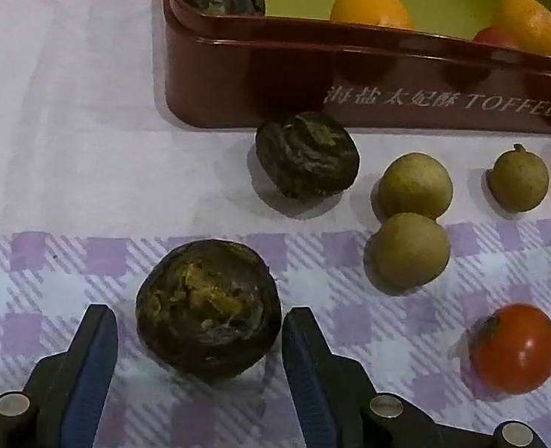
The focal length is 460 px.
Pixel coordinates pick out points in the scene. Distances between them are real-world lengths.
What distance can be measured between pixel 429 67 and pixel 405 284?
0.073 meters

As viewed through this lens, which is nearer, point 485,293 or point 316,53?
point 316,53

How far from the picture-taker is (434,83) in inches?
6.03

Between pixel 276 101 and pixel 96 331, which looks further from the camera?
pixel 276 101

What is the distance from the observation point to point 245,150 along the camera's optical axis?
16.0cm

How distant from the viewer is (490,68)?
0.148m

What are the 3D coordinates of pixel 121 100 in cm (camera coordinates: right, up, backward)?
(-5.6, 4.6, -15.8)

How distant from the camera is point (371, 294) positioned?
0.487 ft

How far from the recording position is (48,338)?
12.0 cm

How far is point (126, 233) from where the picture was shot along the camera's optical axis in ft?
0.454

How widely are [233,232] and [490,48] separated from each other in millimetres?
110

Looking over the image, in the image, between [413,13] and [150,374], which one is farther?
[413,13]

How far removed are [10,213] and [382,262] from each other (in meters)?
0.121

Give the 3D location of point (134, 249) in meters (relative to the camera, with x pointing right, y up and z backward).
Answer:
(-0.043, -0.008, -0.137)

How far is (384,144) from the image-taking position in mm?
174

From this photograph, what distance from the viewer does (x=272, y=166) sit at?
139 mm

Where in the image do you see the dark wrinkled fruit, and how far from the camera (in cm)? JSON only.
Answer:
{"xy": [208, 311], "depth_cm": 11.1}

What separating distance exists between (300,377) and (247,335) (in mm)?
19
